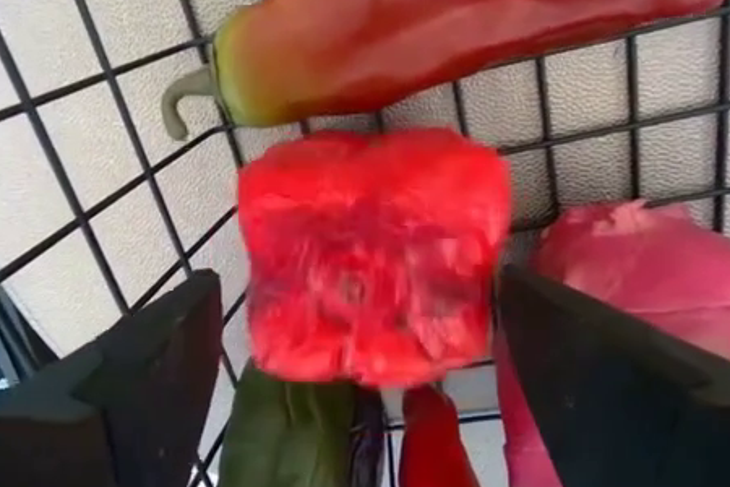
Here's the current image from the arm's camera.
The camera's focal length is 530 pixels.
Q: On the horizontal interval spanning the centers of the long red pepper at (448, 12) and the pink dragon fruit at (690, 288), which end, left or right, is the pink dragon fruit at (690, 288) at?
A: right
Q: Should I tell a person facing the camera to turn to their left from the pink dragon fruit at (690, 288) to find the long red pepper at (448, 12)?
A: no
